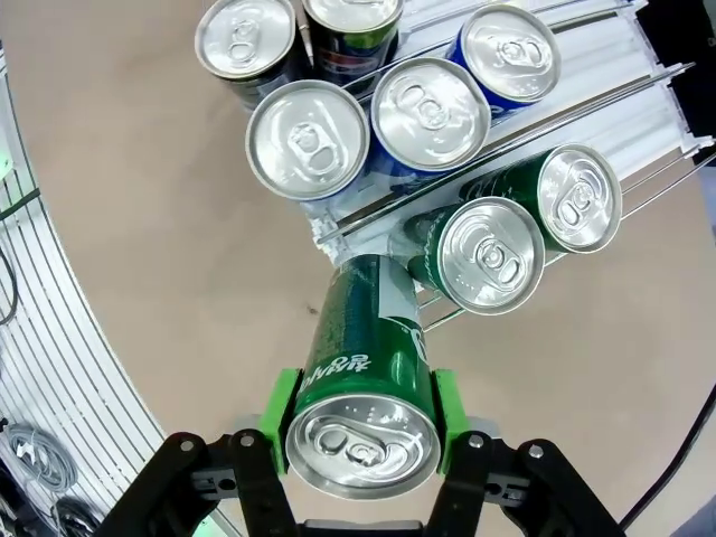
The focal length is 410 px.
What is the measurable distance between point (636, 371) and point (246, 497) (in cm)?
40.1

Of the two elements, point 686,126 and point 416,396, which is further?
point 686,126

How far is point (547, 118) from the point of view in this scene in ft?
0.944

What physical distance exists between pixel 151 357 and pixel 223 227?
0.136 m

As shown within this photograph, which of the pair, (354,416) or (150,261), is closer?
(354,416)

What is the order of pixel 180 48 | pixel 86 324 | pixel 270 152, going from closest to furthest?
pixel 270 152 < pixel 180 48 < pixel 86 324

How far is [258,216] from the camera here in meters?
0.306

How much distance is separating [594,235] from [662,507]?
0.497 m

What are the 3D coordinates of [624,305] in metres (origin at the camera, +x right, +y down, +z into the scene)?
(0.253, 0.025, 0.321)

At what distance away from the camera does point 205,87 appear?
288 mm

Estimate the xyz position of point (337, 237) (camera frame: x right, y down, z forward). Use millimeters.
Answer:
(-14, -31, 304)

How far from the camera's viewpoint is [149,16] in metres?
0.273

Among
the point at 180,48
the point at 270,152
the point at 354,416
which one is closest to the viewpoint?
the point at 354,416

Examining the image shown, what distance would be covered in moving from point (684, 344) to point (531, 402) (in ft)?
0.656

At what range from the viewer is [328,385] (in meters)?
0.112

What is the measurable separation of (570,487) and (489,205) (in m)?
0.118

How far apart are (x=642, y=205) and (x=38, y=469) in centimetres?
92.8

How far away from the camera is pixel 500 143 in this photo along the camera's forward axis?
291mm

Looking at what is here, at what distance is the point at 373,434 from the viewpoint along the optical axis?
4.32 inches

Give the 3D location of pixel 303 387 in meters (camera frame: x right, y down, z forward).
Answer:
(-0.016, 0.033, 0.120)

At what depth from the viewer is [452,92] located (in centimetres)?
15.7

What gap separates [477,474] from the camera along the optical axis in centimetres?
8.8

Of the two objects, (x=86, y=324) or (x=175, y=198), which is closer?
(x=175, y=198)
